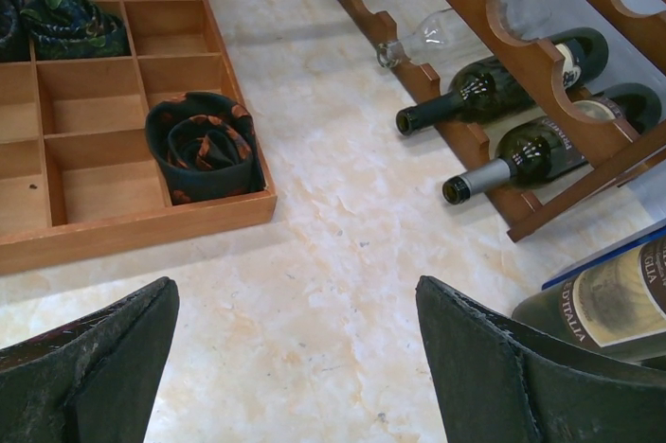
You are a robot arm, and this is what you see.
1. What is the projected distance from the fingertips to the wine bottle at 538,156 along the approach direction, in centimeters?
Around 25.3 centimeters to go.
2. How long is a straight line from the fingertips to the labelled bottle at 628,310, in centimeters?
25.5 centimeters from the fingertips.
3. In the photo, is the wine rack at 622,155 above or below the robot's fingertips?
The wine rack at 622,155 appears above the robot's fingertips in the photo.
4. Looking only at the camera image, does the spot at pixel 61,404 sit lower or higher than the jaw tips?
The spot at pixel 61,404 is lower in the camera image.
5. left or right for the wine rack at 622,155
Right for the wine rack at 622,155.
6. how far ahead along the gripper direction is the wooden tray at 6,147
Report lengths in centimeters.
About 18.2 centimeters.
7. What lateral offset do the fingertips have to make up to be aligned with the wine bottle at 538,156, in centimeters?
Roughly 24.5 centimeters to the right for the wine bottle at 538,156.
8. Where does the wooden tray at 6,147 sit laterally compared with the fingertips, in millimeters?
Best guess: 240 millimeters to the left.
